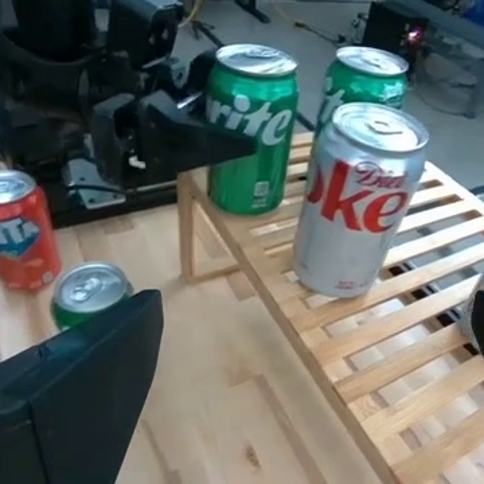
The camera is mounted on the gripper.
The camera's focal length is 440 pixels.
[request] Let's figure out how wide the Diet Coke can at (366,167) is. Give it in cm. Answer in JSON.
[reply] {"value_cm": 6.1}
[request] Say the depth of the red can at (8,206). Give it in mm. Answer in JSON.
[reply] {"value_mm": 410}
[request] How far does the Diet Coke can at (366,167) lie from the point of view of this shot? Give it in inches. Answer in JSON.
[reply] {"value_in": 9.2}
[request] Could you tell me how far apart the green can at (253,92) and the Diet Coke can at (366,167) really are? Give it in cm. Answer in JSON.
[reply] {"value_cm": 9.8}
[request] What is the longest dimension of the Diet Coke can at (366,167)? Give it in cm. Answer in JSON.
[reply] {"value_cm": 12.5}
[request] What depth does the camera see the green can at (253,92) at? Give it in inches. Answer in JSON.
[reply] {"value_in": 11.1}
